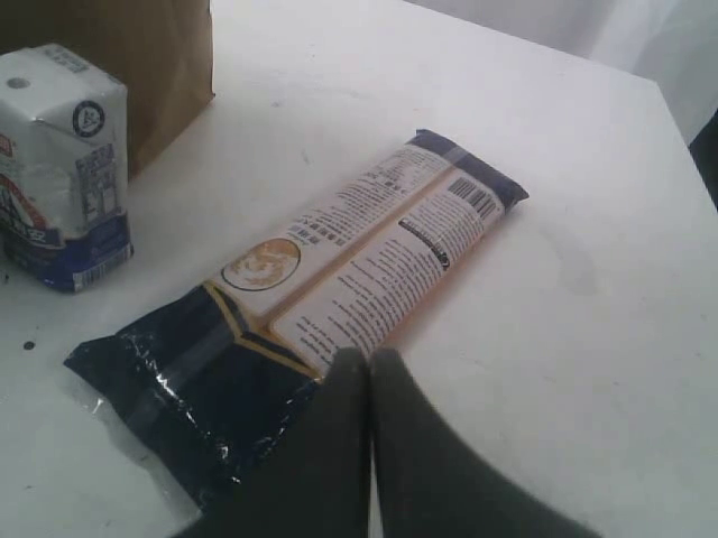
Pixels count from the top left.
Q: How far do you reckon the surface at x=219, y=67 is from the long noodle packet @ x=338, y=281, in centimetres? Tell me briefly.
A: Just about 26 cm.
Q: Estimate how far from the lens the long noodle packet @ x=338, y=281 is. [centimetres] Tell me briefly.
A: Close to 29 cm.
Q: So how far away from us is the surface at x=655, y=326 in this picture, in centimetres? Tell me briefly.
A: About 37 cm.
Q: distance camera the surface at x=123, y=365
[centimetres] Tell me briefly.
A: It's roughly 24 cm from the lens.
Q: Range to the surface at x=684, y=411, in centimetres? Tell me briefly.
A: Maybe 32 cm.
Q: Which of these two is further from the camera: the surface at x=379, y=157, the surface at x=174, y=17? Tell me briefly.
A: It's the surface at x=379, y=157.
Q: does the surface at x=582, y=235 exceed 80 cm in distance from the camera
True or false?
A: false
Q: Estimate, in the real 3D scene, the distance from the surface at x=655, y=326 to the surface at x=123, y=365. [centimetres] Tell me briefly.
A: Straight line: 32 cm.
